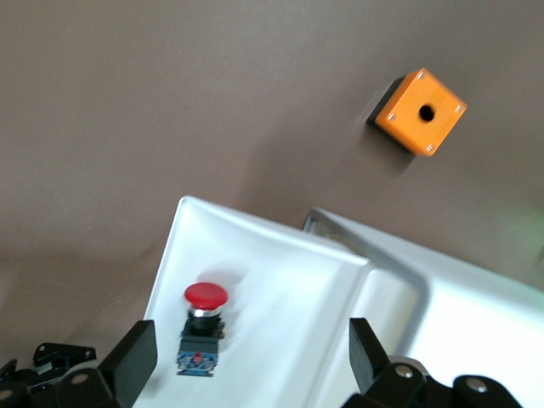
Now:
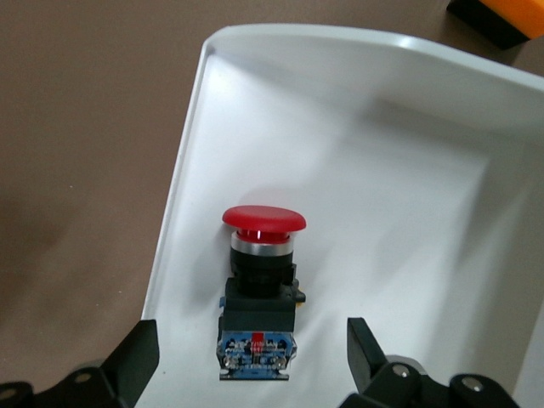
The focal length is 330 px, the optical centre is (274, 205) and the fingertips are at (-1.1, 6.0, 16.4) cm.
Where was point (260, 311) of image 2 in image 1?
[199, 343]
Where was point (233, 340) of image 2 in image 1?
[185, 355]
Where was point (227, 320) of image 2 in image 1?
[182, 345]
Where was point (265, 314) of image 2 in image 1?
[202, 344]
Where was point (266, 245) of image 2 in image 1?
[204, 311]
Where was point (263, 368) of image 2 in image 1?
[200, 370]
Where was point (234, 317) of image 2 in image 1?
[186, 344]
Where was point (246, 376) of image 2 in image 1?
[191, 373]
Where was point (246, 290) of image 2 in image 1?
[193, 331]
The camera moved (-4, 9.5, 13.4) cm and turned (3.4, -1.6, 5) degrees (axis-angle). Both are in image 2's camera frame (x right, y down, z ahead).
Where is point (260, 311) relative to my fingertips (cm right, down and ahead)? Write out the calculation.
Same point in image 1: (199, 343)
Lens distortion: small
Corrected for the turn = (199, 343) rotated by (-3.4, 1.6, -5) degrees = (220, 372)
Disparity in y = 372 - 311 = 61 px
Pixels from centre = 372 - 205 = 167 px
Depth = (focal length × move down - pixels from centre × move ahead) / disparity = (330 × 9.5 - 167 × 13.4) / 61 = (3135 - 2237.8) / 61 = 897.2 / 61 = 14.7 cm
Right of the camera = (x - centre x) × depth / focal length = (260 - 274) × 14.7 / 330 = -0.6 cm
Down from the camera = (y - centre y) × depth / focal length = (311 - 205) × 14.7 / 330 = 4.7 cm
From the fingertips = (right, down, depth) - fingertips = (-0.6, 4.7, 14.7) - (-1.1, 6.0, 16.4) = (0.5, -1.3, -1.7) cm
Would closing now pinch that exact spot? maybe
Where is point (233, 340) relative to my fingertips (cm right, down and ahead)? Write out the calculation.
Same point in image 1: (185, 355)
Lens distortion: too large to triangulate
Depth by eye ≈ 14.6 cm
Right of the camera = (x - centre x) × depth / focal length = (233 - 274) × 14.6 / 330 = -1.8 cm
Down from the camera = (y - centre y) × depth / focal length = (340 - 205) × 14.6 / 330 = 6.0 cm
From the fingertips = (right, down, depth) - fingertips = (-1.8, 6.0, 14.6) - (-1.1, 6.0, 16.4) = (-0.7, 0.0, -1.8) cm
Would closing now pinch that exact spot? yes
